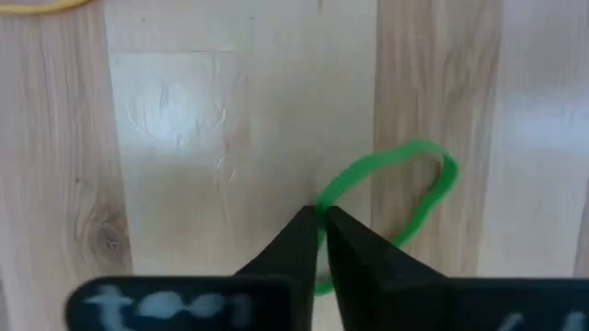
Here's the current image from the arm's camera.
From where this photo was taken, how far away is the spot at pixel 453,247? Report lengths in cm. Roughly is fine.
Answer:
around 11 centimeters
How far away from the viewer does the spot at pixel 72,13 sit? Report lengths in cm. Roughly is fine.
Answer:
around 8 centimeters
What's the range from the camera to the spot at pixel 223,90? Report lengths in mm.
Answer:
around 93 millimeters
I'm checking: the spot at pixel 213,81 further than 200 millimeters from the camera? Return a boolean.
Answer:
false
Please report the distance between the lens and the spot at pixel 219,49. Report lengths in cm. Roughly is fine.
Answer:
around 9 centimeters
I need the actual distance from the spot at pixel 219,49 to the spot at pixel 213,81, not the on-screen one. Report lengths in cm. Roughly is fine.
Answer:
around 1 centimeter
